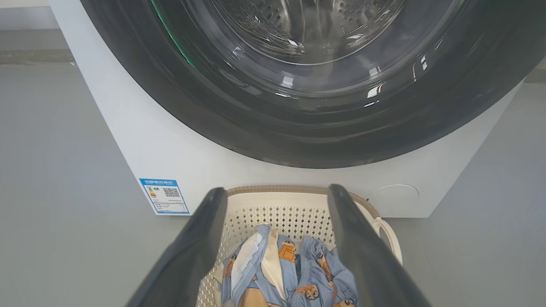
- Tell me the distance from the viewpoint to the spot at column 84, row 37.
- 29.7 centimetres
- Tell me the distance from the viewpoint to the spot at column 14, row 286.
- 45.4 centimetres
- Tell me the distance from the viewpoint to the spot at column 105, row 261.
- 49.2 centimetres
- Tell me the distance from the viewpoint to the spot at column 351, row 109.
- 33.4 centimetres
- Tell me the distance from the viewpoint to the spot at column 251, row 48.
- 33.4 centimetres
- Tell me the distance from the viewpoint to the spot at column 198, row 71.
- 30.6 centimetres
- How far into the scene is the spot at column 56, row 221, counting from the camera?
- 55.1 centimetres
